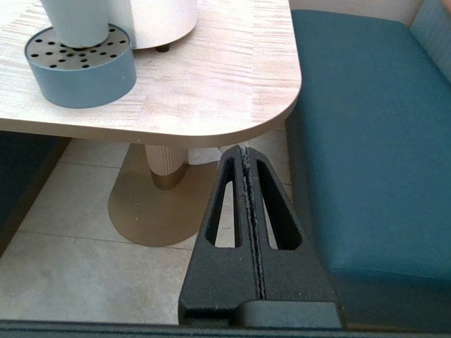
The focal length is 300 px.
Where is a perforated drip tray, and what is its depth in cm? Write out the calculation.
Location: (50, 54)
Edge pixels: (26, 50), (129, 47)
Span in pixels = √((129 − 26)² + (50 − 47)²) = 103 px
Actual span ≈ 11.4 cm
Distance from the camera = focal length × actual span / span in pixels = 300 × 11.4 / 103 = 33.2 cm
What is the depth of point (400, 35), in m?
1.11
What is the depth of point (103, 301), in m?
0.91
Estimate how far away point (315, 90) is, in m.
0.89
